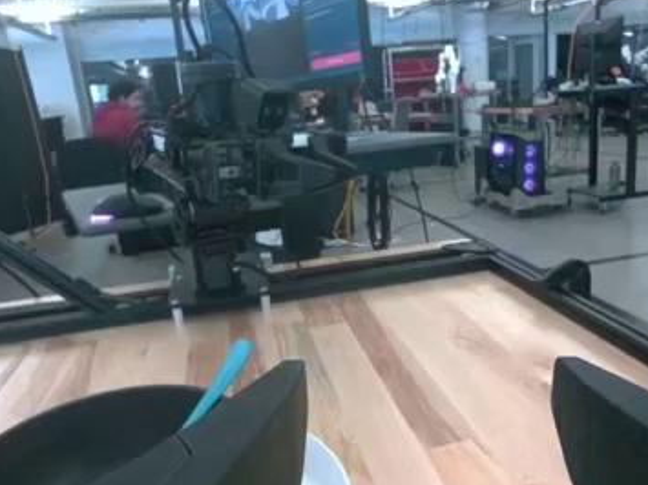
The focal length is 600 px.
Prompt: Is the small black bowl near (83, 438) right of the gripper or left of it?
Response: left

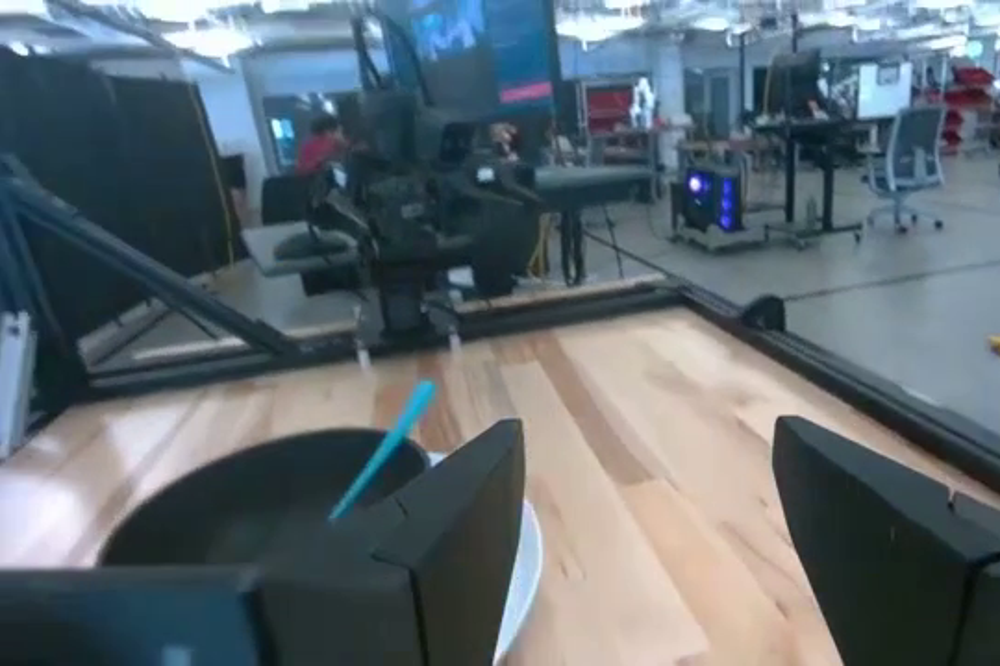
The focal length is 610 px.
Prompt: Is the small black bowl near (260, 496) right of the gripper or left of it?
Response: left

